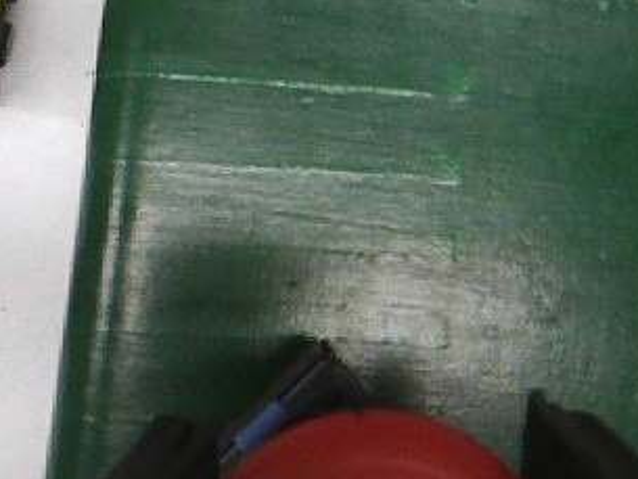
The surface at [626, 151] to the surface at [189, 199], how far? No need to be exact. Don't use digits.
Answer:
eight centimetres
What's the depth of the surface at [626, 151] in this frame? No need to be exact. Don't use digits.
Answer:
nineteen centimetres
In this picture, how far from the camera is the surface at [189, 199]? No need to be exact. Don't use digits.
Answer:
eighteen centimetres
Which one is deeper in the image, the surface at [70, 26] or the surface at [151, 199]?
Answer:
the surface at [70, 26]
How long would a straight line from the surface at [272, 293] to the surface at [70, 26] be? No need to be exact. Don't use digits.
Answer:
eleven centimetres
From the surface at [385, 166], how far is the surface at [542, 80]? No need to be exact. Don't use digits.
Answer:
three centimetres
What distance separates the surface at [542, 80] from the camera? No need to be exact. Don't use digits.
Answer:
nineteen centimetres
